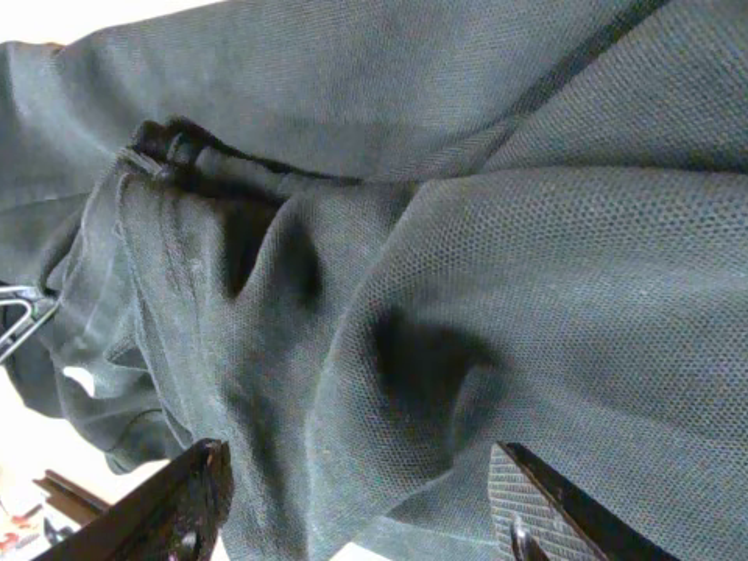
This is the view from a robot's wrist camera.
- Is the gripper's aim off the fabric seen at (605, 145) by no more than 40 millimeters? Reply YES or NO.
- NO
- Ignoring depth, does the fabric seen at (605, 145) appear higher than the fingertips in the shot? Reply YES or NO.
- YES.
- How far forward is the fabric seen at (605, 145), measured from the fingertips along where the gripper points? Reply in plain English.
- Depth-wise, along the approach, the fabric seen at (605, 145) lies in front of the fingers by 5 centimeters.
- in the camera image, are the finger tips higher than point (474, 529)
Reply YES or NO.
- YES.
